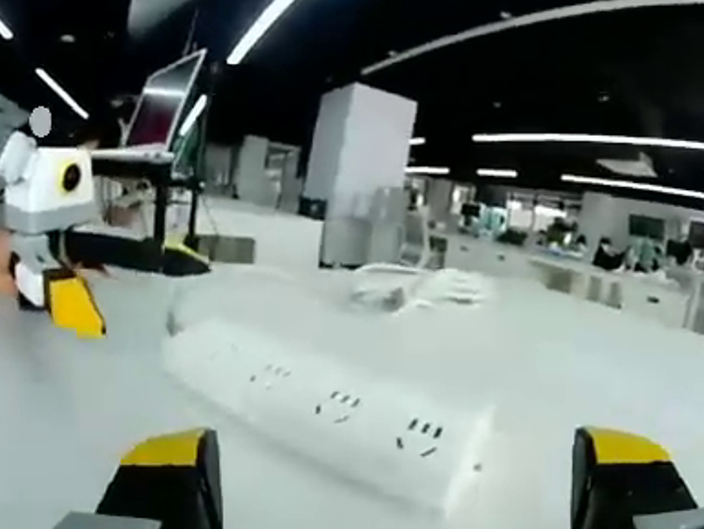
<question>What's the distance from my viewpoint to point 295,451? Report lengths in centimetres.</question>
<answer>about 19.8 centimetres</answer>
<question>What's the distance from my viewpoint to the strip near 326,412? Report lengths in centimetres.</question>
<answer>about 19.9 centimetres</answer>
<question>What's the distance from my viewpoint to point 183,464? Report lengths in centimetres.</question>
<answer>about 8.6 centimetres</answer>
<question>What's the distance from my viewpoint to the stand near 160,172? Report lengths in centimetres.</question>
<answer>about 79.5 centimetres</answer>
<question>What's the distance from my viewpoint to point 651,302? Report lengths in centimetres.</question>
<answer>about 162.8 centimetres</answer>
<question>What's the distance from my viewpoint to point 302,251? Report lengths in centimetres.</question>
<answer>about 223.5 centimetres</answer>
